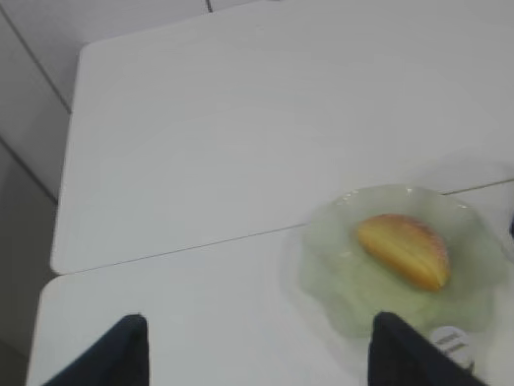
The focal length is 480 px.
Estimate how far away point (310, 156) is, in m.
0.736
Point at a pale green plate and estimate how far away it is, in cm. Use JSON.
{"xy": [353, 288], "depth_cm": 58.4}
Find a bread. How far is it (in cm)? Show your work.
Position in the image: (400, 240)
Opposite edges: (368, 218), (449, 275)
Size in pixels = sqrt((449 - 368)^2 + (275 - 218)^2) = 99 px
Physical size ≈ 10.9 cm
Depth = focal length * physical size / size in pixels = 480 * 10.9 / 99 = 52.8 cm
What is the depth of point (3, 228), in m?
1.172
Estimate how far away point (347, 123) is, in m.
0.763
